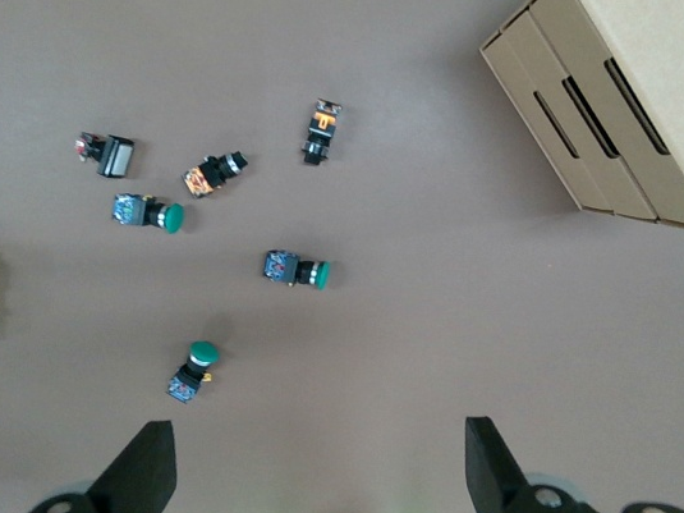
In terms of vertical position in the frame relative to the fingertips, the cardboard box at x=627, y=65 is further up.
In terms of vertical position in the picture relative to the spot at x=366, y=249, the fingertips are further down.
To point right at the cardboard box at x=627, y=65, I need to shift 8.6 in to the right and 6.7 in up.
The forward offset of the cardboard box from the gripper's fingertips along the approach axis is 8.8 in.
